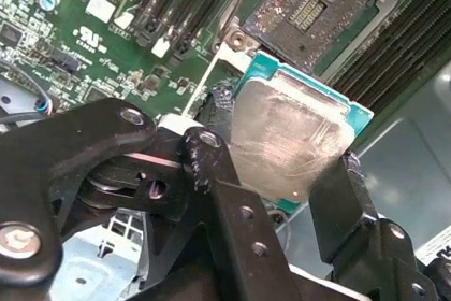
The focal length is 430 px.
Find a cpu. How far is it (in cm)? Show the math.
Pixel: (286, 129)
Opposite edges: (233, 105), (331, 161)
Size in the image = sqrt((331 - 233)**2 + (161 - 105)**2) = 113 px
True size ~ 3.9 cm
Distance from the camera = focal length * true size / size in the image = 430 * 3.9 / 113 = 14.8 cm
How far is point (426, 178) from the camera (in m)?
0.235
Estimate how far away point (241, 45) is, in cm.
24.5
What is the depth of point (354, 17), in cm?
24.1
